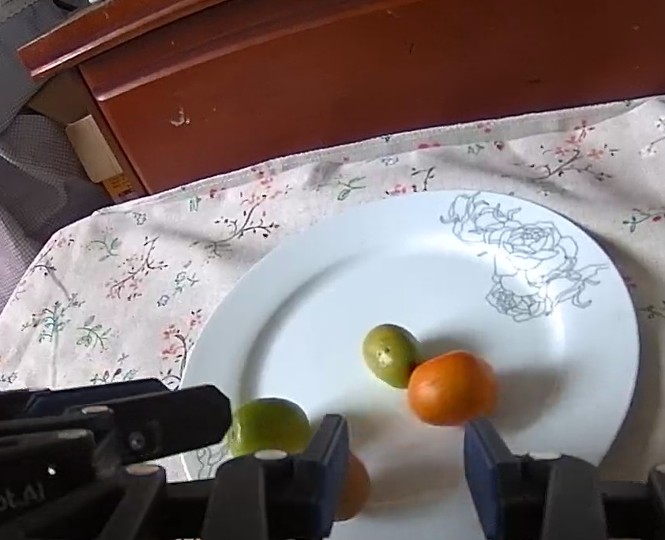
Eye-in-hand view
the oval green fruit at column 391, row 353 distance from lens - 9.1 inches
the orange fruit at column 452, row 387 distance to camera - 7.8 inches
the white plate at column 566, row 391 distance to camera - 8.0 inches
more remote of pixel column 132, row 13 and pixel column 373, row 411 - pixel column 132, row 13
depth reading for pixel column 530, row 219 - 10.7 inches
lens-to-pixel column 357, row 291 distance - 11.5 inches
